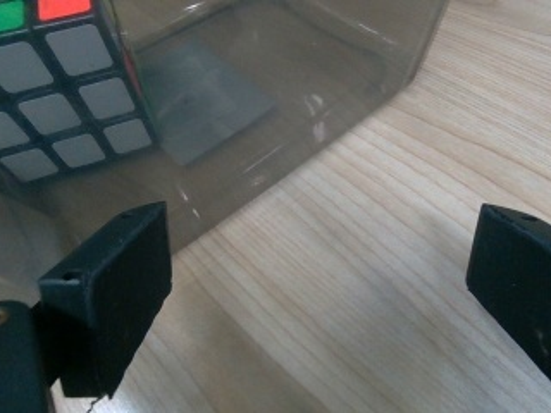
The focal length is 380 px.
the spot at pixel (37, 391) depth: 4.7cm.
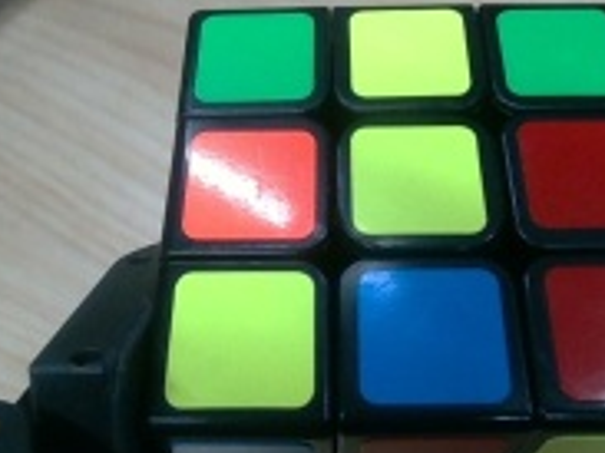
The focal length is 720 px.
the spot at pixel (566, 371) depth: 6.9cm.
